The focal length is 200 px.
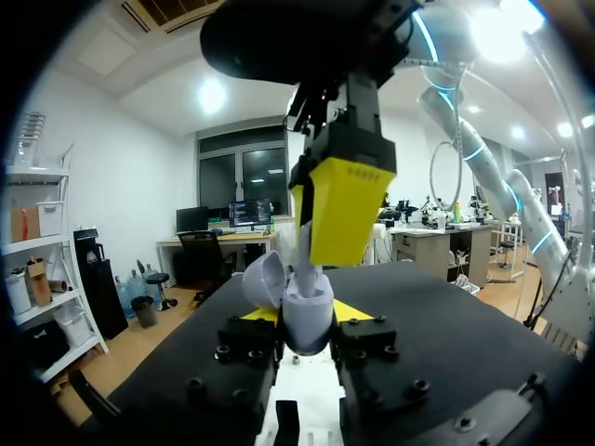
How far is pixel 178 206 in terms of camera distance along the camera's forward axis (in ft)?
8.84

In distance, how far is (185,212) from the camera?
2.49m

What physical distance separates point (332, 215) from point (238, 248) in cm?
240.0

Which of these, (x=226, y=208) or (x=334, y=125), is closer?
(x=334, y=125)

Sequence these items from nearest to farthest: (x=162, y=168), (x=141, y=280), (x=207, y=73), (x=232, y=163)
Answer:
(x=207, y=73) → (x=141, y=280) → (x=162, y=168) → (x=232, y=163)

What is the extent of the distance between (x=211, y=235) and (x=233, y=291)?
1357 mm

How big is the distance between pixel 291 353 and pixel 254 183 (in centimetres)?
302.3

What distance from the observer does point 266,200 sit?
2.47 meters

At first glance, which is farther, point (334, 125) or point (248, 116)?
point (248, 116)

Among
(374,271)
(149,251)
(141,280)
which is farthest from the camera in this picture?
(149,251)

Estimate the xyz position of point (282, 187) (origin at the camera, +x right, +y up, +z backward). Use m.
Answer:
(-0.376, 0.625, -2.997)

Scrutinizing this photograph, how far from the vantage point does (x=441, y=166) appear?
241.3 centimetres

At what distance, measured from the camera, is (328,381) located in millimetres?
190

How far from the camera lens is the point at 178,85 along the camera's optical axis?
141.5 cm

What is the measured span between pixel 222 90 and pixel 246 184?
157.5 centimetres

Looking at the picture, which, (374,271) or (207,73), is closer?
(374,271)

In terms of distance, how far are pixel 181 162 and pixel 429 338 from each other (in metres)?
3.62

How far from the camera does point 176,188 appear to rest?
102.86 inches

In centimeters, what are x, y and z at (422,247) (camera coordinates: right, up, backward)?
(92.1, -16.1, -135.2)

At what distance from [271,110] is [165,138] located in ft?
5.71

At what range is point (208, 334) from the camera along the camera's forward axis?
303 millimetres

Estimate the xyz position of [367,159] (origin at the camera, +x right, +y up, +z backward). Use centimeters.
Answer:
(1.9, 2.1, -5.7)

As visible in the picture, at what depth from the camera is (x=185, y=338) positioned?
0.28m
